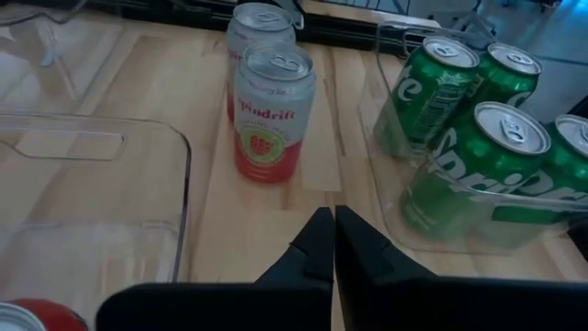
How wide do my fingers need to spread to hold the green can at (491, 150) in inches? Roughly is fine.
2 in
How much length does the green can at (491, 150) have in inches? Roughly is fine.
5 in
